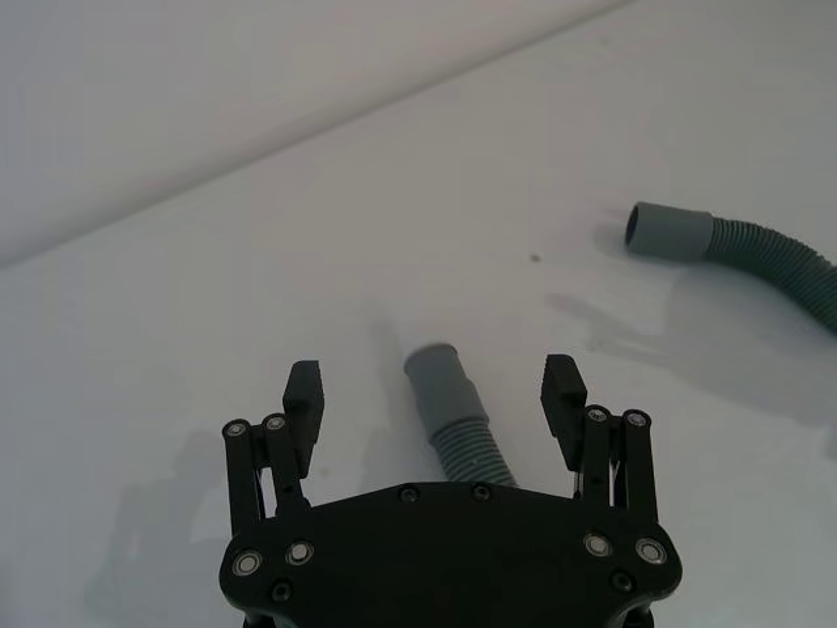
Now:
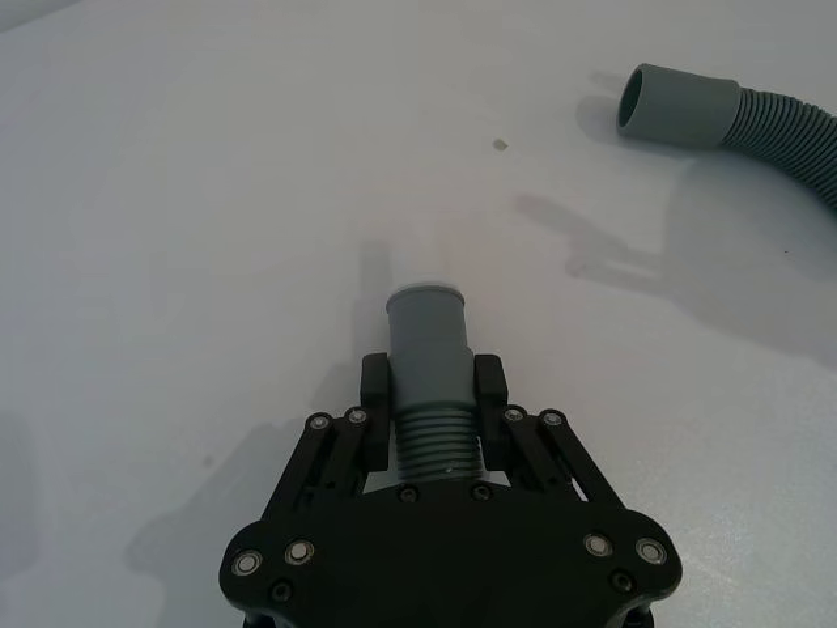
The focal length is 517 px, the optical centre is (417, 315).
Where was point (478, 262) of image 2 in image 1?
[519, 340]
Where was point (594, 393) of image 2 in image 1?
hidden
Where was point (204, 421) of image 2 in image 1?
[322, 444]
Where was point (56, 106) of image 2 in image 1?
[225, 233]
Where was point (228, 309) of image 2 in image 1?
[339, 368]
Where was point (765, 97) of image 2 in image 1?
[733, 224]
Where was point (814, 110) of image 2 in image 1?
[772, 233]
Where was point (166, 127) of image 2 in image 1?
[297, 247]
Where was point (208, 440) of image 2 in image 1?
[325, 456]
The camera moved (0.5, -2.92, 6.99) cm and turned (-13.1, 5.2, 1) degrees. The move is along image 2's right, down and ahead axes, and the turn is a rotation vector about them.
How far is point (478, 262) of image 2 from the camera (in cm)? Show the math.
In image 1: (519, 340)
Lens distortion: small
Without the rotation = (519, 340) rotated by (13.1, -5.2, -1) degrees = (471, 220)
Disparity in y = 220 - 262 = -42 px
Pixels from centre = 220 - 315 = -95 px
Depth = (focal length · move down - pixels from centre · move ahead) / disparity = (517 · (-2.92) - (-95) · 6.99) / (-42) = (-1509.64 - (-664.05)) / (-42) = -845.59 / (-42) = 20.1 cm
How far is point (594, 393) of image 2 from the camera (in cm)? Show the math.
In image 1: hidden, so can't triangulate
Depth by eye ≈ 18.1 cm
